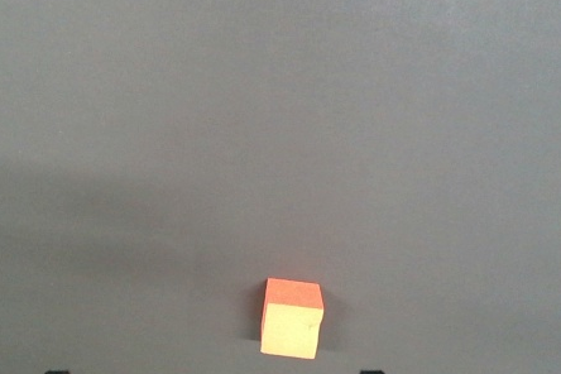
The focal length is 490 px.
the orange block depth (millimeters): 519
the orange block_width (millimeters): 62
